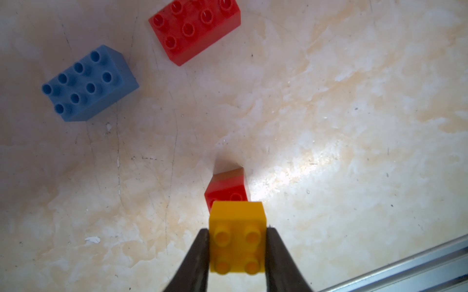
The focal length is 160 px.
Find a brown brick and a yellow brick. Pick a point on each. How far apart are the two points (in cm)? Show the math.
Brown brick: pixel (229, 174), depth ≈ 15.3 cm
Yellow brick: pixel (238, 214), depth ≈ 9.1 cm
Difference across the image ≈ 1.3 cm
Depth difference = 15.3 − 9.1 = 6.2 cm
Distance = √(difference across the image² + depth difference²) = √(1.3² + 6.2²) = 6.3 cm
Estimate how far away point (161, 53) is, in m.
0.146
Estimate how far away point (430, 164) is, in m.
0.153
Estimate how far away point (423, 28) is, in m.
0.136
